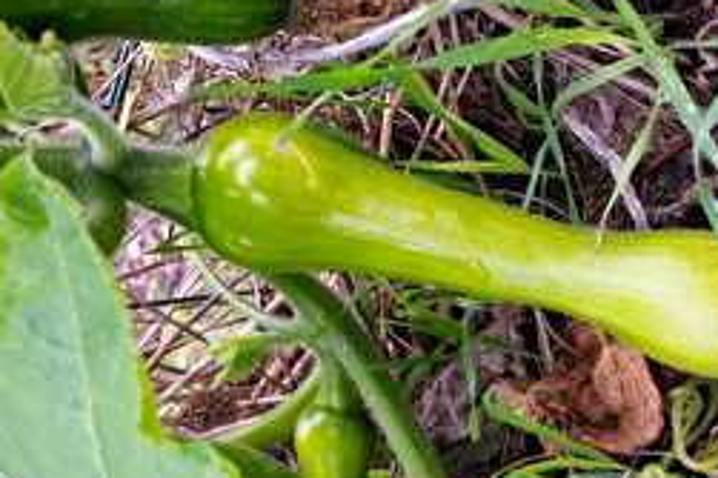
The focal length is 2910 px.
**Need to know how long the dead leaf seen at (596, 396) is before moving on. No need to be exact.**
58 millimeters

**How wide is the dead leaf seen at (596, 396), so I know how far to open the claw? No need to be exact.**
37 millimeters

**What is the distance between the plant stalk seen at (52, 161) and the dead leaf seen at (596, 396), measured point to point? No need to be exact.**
208 millimeters

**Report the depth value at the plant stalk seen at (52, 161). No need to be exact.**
1033 millimeters

